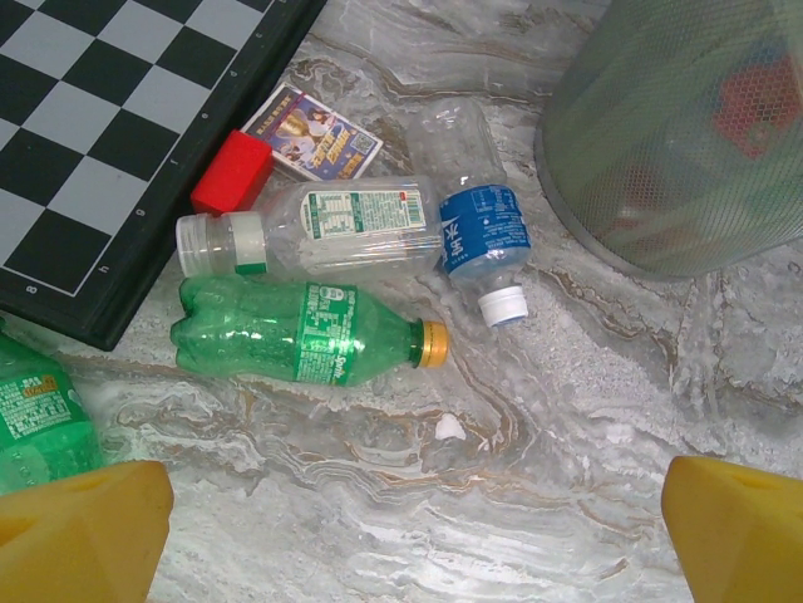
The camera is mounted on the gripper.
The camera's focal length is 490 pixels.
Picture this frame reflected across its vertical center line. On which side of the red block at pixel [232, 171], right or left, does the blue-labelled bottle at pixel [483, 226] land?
left
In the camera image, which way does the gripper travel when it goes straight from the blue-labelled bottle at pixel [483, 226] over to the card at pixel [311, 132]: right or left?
left
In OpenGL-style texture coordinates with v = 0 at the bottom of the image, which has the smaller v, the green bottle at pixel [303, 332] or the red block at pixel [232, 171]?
the green bottle
